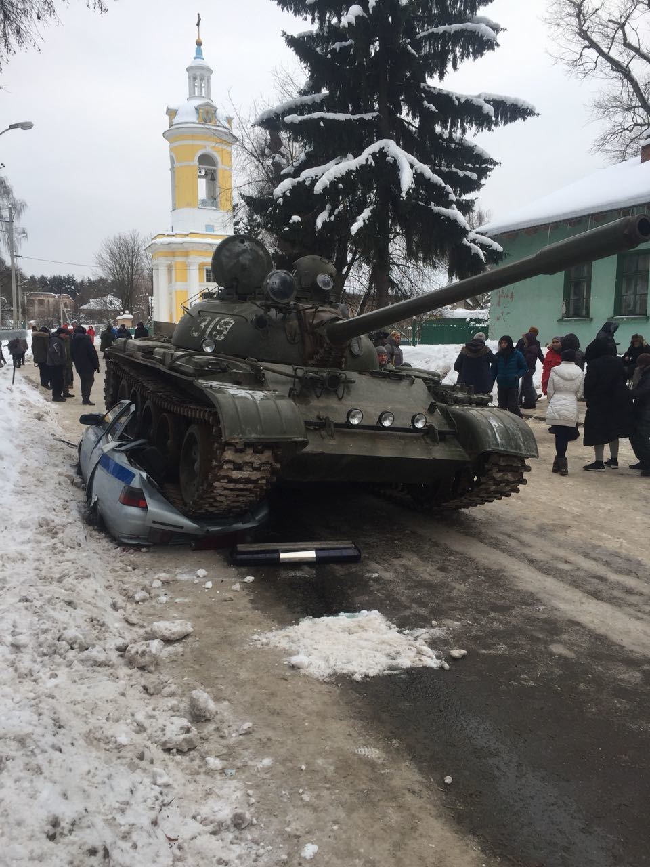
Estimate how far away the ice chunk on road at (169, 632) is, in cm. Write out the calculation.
Endpoints: (145, 633), (193, 630)
Actual span ≈ 29.7 cm
Span in the image = √((193 − 145)² + (633 − 630)²) = 48 px
Focal length ≈ 730 px
Distance from the camera = focal length × actual span ÷ span in the image = 730 × 29.7 ÷ 48 = 451.7 cm
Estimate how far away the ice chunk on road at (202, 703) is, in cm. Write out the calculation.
Endpoints: (200, 689), (200, 722)
Actual span ≈ 16.2 cm
Span in the image = 722 − 689 = 33 px
Distance from the camera = focal length × actual span ÷ span in the image = 730 × 16.2 ÷ 33 = 358.4 cm
